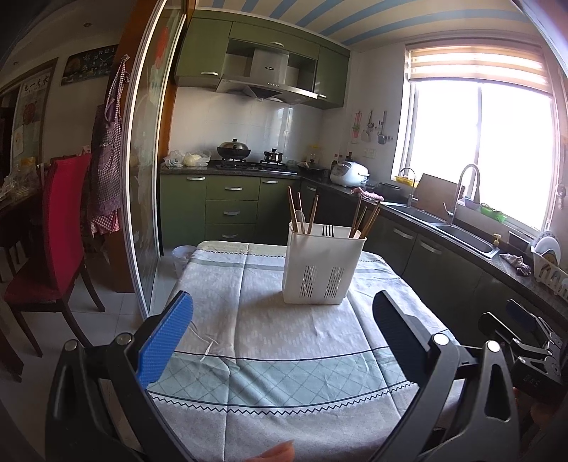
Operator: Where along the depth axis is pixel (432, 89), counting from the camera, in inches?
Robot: 48.8 inches
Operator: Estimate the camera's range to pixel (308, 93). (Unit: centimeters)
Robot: 178.4 centimeters
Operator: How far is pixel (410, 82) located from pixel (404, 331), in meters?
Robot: 2.226 meters
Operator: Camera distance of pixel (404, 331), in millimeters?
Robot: 76 millimeters
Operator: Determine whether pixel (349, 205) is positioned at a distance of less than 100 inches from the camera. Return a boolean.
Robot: True
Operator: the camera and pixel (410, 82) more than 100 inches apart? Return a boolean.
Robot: False
